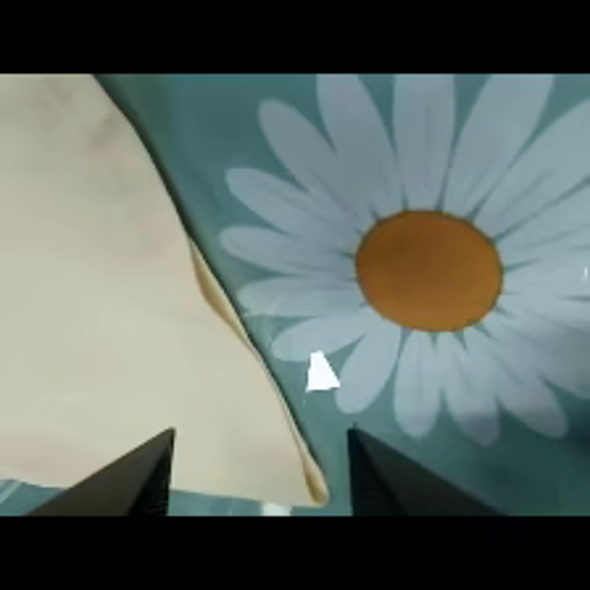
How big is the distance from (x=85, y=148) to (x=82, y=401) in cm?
10.6

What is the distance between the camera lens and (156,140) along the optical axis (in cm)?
19.0

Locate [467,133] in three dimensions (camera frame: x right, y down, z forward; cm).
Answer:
(5.4, -4.9, 15.3)

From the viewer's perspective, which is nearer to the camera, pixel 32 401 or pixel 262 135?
pixel 262 135

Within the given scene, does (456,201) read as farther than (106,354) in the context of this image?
No

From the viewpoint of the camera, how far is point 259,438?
0.230m

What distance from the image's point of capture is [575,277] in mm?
165

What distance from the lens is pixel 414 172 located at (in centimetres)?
16.5

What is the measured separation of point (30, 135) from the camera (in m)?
0.198

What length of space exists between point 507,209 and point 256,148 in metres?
0.072

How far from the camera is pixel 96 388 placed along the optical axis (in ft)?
0.810

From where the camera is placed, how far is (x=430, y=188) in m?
0.166

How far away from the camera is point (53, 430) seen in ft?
0.848

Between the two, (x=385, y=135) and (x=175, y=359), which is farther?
(x=175, y=359)

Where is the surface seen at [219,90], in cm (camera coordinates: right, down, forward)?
(-1.0, -6.8, 17.2)

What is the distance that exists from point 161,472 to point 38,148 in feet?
0.373

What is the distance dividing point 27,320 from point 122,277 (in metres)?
0.050

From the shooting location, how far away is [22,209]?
8.52 inches

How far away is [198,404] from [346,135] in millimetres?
115

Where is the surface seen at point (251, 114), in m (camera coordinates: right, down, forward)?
(-0.001, -0.061, 0.173)

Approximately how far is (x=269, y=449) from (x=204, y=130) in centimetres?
11.8
